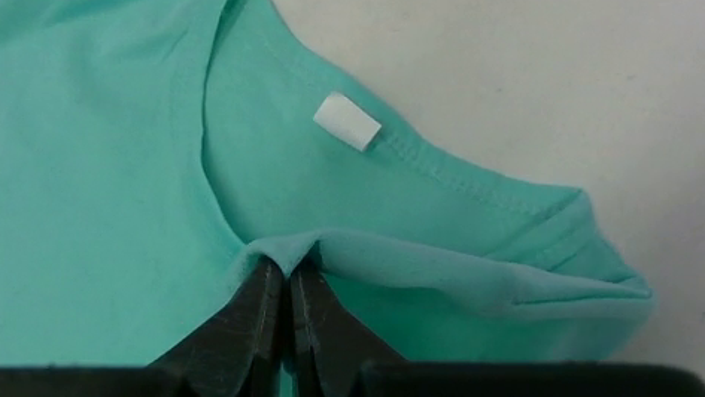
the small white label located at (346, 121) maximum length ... 2.7 centimetres
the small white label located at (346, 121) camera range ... 23.6 centimetres
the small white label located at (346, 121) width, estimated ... 1.4 centimetres
